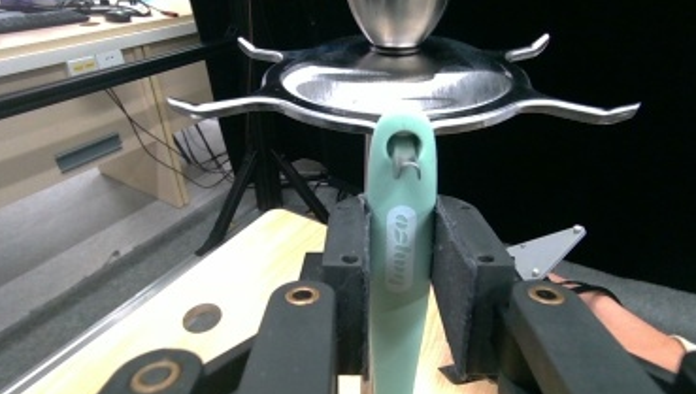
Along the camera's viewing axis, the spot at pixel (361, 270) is 7.7 cm out.
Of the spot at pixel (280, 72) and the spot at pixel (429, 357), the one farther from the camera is the spot at pixel (429, 357).
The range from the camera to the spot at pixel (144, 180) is 179.4 cm.
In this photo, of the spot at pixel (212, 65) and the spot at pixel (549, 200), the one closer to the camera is the spot at pixel (549, 200).
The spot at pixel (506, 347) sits 7.2 cm from the camera.
